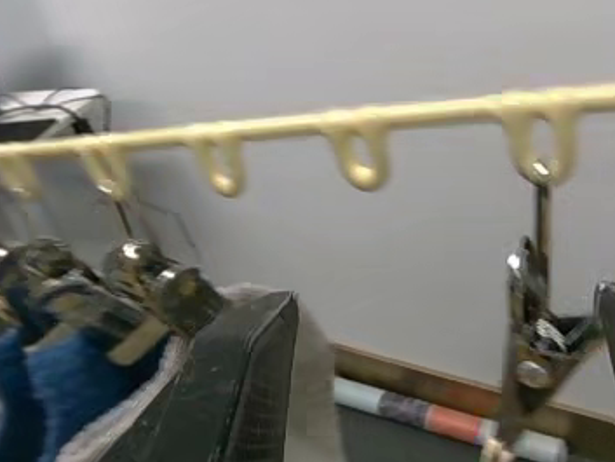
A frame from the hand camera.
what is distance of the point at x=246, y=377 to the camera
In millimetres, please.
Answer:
Its depth is about 75 millimetres.
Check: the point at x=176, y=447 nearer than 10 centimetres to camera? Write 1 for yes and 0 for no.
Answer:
1
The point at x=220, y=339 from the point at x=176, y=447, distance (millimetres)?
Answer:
I get 17 millimetres.
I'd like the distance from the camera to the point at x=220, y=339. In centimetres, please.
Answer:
Somewhere near 8.3 centimetres.
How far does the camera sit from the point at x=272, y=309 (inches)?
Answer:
Around 3.7 inches.
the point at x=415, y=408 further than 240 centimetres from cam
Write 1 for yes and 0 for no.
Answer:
0
